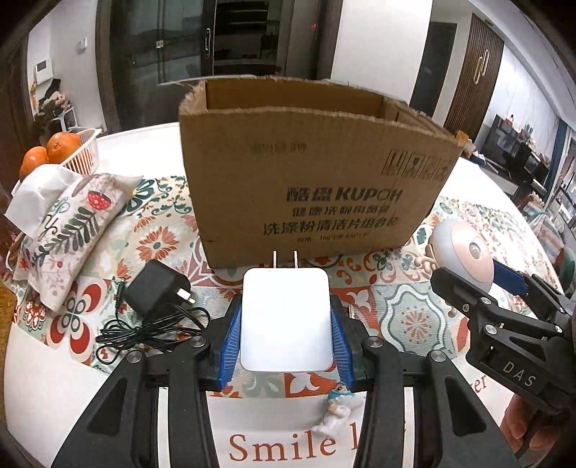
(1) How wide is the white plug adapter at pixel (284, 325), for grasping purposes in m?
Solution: 0.043
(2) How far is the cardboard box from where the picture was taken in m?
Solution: 0.139
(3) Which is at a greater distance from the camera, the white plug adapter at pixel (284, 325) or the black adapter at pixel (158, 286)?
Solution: black adapter
